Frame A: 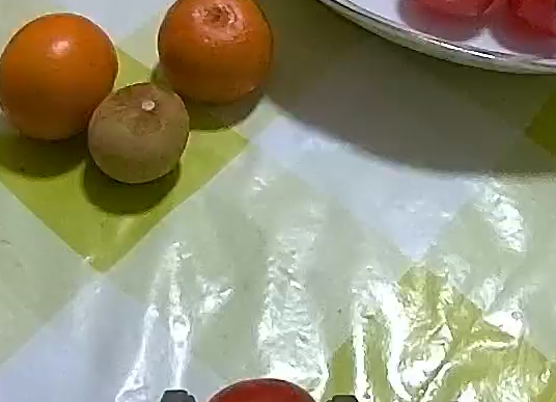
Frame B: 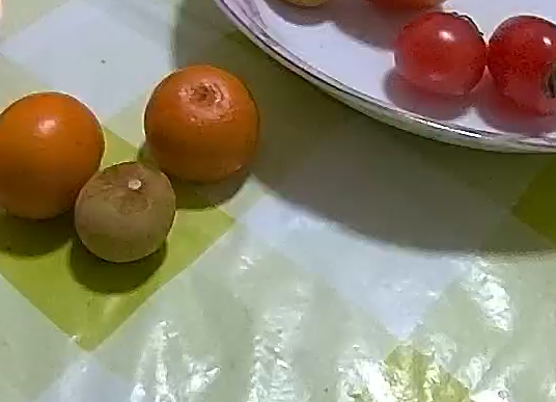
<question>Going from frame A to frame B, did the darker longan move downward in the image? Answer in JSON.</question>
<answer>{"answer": "yes"}</answer>
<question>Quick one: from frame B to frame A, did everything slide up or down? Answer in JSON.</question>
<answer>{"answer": "up"}</answer>
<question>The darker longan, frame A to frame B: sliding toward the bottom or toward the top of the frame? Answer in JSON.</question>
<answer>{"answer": "toward the bottom"}</answer>
